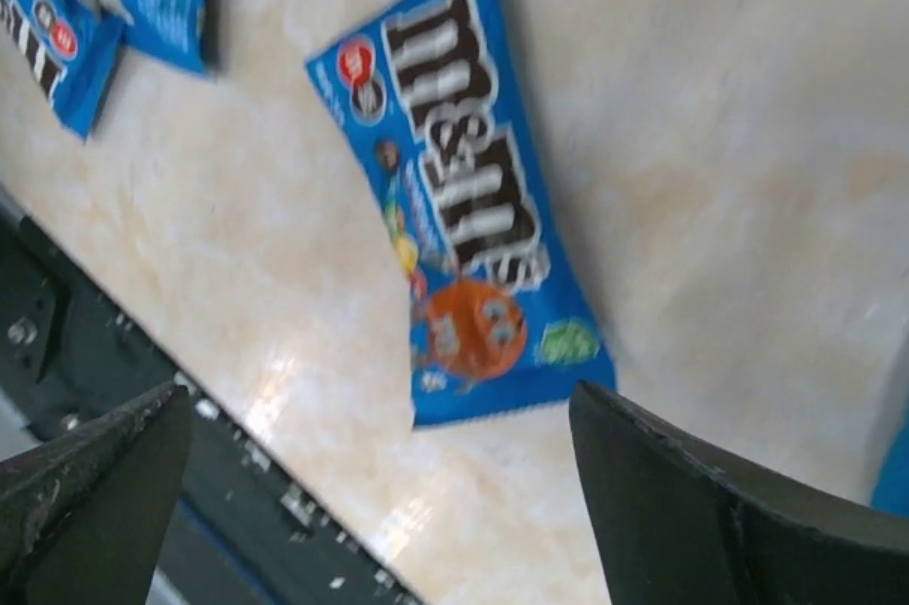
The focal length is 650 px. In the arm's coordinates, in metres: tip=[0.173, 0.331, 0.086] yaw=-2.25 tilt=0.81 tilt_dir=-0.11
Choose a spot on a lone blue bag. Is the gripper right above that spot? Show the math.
Lone blue bag: at (466, 225)
Spot straight below the gripper: (467, 342)
Gap right in the picture: about 0.001 m
Gap up in the picture: about 0.035 m
Picture right, in the arm's axes = (cos(yaw), sin(yaw)) = (cos(-2.25), sin(-2.25)) = (-0.628, -0.778)
Picture up, in the arm's axes = (-sin(yaw), cos(yaw)) = (0.778, -0.628)
Move = gap right * picture right + gap up * picture up = 0.001 * (-0.628, -0.778) + 0.035 * (0.778, -0.628) = (0.027, -0.023) m
Goal = tip + move = (0.173, 0.331) + (0.027, -0.023) = (0.200, 0.308) m
Length of the move = sqrt(0.027^2 + (-0.023)^2) = 0.035 m
Lined up (within 0.02 m)? 0.035 >= 0.02, so no
